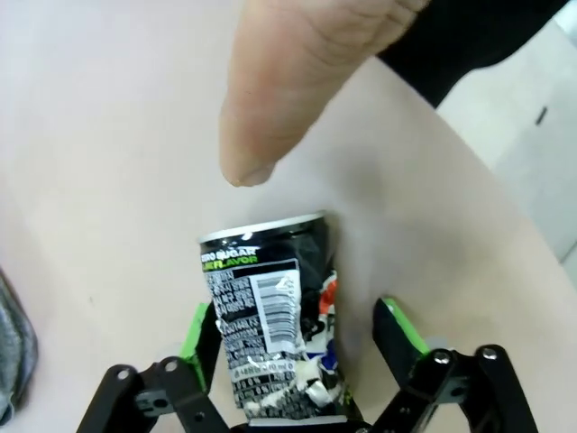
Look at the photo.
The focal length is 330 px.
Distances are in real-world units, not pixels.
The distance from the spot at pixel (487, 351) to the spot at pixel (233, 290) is 87 mm.
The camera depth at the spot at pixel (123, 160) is 168 mm.
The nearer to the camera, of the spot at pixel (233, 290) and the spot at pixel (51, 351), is the spot at pixel (233, 290).
